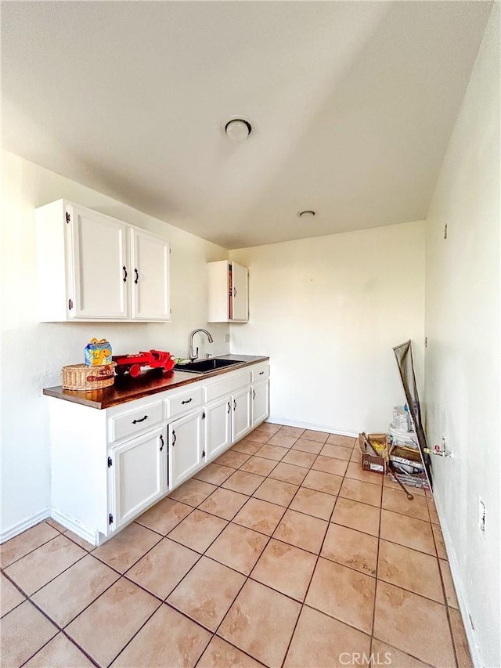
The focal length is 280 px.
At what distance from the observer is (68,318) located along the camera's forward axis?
1.74 meters

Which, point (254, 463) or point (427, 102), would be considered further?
point (254, 463)

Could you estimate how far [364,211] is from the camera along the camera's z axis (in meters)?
2.56

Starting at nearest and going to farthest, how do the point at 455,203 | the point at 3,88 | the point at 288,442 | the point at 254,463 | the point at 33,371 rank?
the point at 3,88 → the point at 455,203 → the point at 33,371 → the point at 254,463 → the point at 288,442

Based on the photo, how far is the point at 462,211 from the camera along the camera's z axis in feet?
4.44

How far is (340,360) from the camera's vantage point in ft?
10.4

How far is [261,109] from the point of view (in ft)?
4.43

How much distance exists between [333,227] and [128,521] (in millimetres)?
3117

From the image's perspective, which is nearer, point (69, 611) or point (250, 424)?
point (69, 611)

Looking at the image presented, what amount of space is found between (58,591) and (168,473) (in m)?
0.78

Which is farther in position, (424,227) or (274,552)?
(424,227)

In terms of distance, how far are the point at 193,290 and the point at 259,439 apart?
1870mm

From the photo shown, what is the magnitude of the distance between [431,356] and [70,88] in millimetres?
2840

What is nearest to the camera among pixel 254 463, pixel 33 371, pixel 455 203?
pixel 455 203

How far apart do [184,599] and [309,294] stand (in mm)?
2865

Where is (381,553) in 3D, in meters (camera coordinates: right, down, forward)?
(0.75, 1.25, 1.58)

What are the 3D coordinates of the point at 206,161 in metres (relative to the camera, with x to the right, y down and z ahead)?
(-0.28, -1.11, 1.78)

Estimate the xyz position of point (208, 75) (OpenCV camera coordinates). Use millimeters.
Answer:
(-178, -1097, 1172)

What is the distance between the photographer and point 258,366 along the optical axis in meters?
3.33

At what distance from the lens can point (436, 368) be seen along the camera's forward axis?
2.04 meters

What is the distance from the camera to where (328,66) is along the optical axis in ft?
3.69

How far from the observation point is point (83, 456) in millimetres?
1674

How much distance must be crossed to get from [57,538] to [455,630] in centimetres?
213
